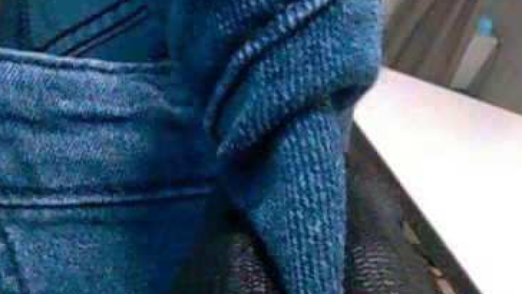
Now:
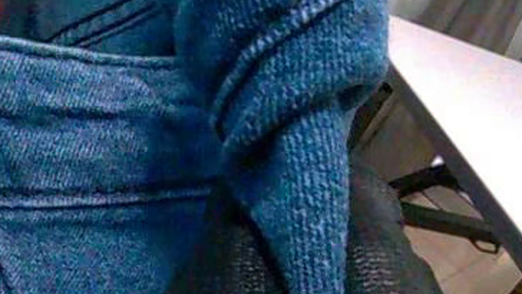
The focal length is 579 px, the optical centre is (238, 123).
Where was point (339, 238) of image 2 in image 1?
on the gripper
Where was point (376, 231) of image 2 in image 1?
on the gripper
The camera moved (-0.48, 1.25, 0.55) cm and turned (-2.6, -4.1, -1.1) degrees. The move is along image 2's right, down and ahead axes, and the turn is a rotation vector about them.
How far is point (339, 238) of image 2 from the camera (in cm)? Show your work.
In image 1: it moves with the camera, so can't triangulate
Depth by eye ≈ 6.2 cm
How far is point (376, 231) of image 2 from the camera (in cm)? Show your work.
In image 1: it moves with the camera, so can't triangulate
Depth by eye ≈ 6.5 cm
